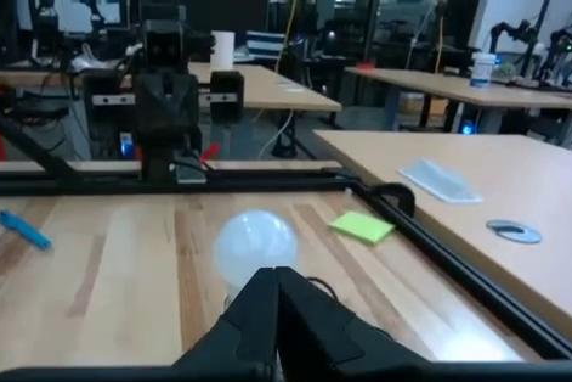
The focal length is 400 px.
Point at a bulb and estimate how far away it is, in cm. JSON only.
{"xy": [255, 243], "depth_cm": 26.0}
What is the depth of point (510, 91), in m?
2.568
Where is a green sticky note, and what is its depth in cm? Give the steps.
Position in the image: (355, 224)
Edges: (340, 217), (385, 235)
Span in the image = √((385 − 340)² + (235 − 217)²) = 48 px
Real span ≈ 7.2 cm
Depth = focal length × real span ÷ span in the image = 400 × 7.2 ÷ 48 = 60.0 cm
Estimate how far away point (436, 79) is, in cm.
289.5
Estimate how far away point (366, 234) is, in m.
0.572
